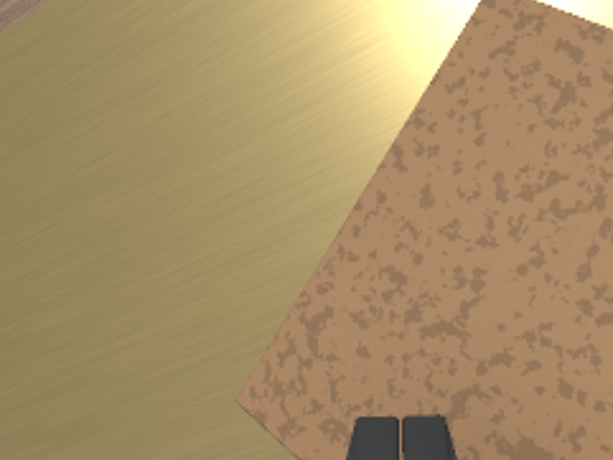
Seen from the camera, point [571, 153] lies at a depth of 12.1 cm.
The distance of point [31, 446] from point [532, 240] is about 25.1 cm.
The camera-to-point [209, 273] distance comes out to 24.0 cm.
